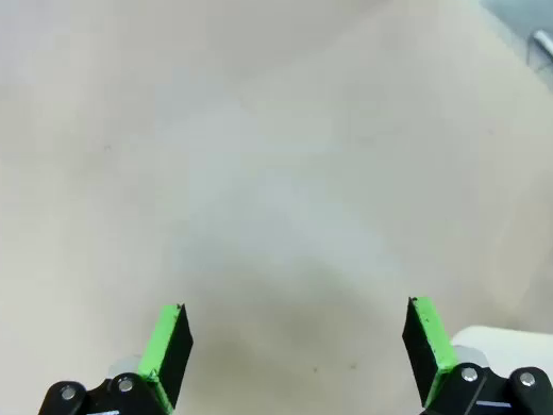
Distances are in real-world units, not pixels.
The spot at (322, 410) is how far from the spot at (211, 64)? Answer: The distance from the spot at (211, 64) to the spot at (322, 410) is 25.3 cm.
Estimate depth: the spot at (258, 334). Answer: The spot at (258, 334) has a depth from the camera of 24.1 cm.
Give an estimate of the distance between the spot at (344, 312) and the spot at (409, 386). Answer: Taking depth into account, the spot at (344, 312) and the spot at (409, 386) are 8.0 cm apart.
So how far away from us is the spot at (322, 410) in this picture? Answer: By my estimate, the spot at (322, 410) is 24.1 cm from the camera.
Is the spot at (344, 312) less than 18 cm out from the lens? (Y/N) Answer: N
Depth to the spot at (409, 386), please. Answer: The spot at (409, 386) sits 24.9 cm from the camera.
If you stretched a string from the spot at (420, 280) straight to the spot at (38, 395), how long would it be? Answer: The Euclidean distance from the spot at (420, 280) to the spot at (38, 395) measures 28.8 cm.
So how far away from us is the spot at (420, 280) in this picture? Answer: The spot at (420, 280) appears at a camera distance of 25.8 cm.
